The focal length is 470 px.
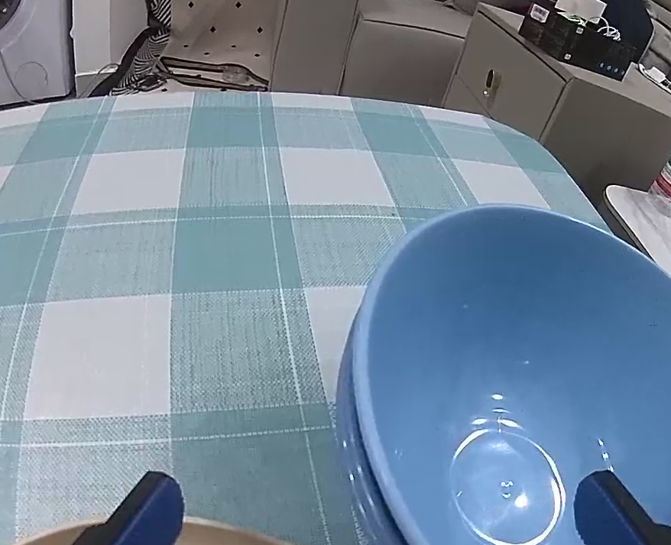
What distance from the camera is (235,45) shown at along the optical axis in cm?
169.8

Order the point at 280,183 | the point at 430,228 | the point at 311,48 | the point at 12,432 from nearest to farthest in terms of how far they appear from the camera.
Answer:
the point at 430,228, the point at 12,432, the point at 280,183, the point at 311,48

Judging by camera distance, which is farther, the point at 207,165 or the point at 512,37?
the point at 512,37

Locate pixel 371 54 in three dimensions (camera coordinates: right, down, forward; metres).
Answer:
(0.081, -0.575, 1.138)

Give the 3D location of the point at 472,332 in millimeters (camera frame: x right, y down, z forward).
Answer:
(54, 23, 180)

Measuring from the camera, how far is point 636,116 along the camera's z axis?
2.084 feet

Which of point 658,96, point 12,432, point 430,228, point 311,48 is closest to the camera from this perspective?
point 430,228

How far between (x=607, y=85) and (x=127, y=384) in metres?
0.762

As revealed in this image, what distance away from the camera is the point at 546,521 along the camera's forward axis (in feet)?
0.527

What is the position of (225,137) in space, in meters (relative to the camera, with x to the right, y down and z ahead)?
(-0.090, -0.111, 0.365)

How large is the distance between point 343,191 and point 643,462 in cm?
25.8

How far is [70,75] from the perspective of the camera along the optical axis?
4.100 feet

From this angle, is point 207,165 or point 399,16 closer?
point 207,165

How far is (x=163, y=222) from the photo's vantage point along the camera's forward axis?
0.934ft

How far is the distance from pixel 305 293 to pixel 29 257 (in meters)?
0.176

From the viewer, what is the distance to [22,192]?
289 mm

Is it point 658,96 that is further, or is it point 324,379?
point 658,96

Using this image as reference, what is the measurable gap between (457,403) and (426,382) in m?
0.024

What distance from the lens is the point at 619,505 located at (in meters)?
0.078

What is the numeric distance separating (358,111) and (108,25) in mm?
1207

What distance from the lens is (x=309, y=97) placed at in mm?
439

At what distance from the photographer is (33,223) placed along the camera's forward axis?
268 mm

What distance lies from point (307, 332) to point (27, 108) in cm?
38.2
